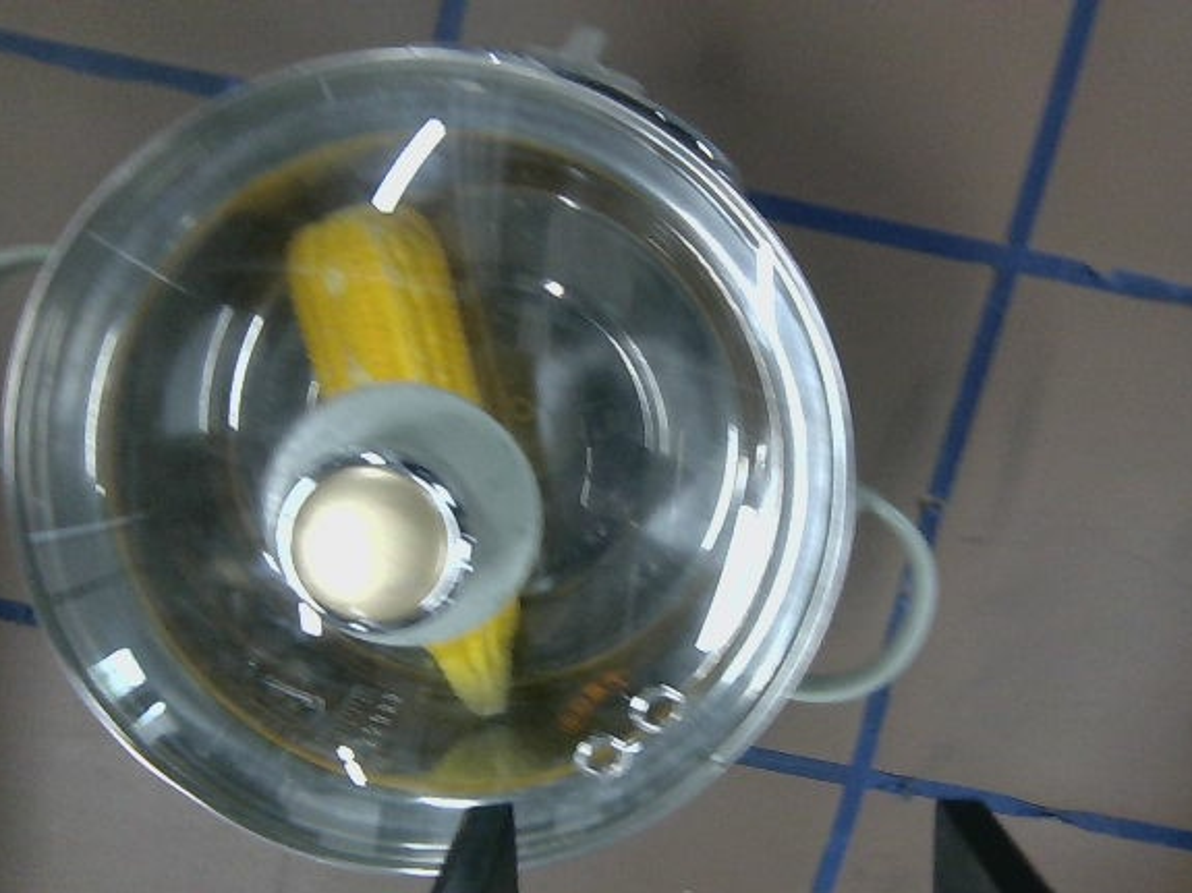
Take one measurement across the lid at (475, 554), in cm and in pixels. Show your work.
Actual size ≈ 23.9 cm
Opposite edges: (241, 87), (616, 835)
Size in pixels = √((616 - 241)² + (835 - 87)²) = 837 px
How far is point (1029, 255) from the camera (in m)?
0.396
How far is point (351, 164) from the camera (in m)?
0.289
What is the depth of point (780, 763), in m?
0.443
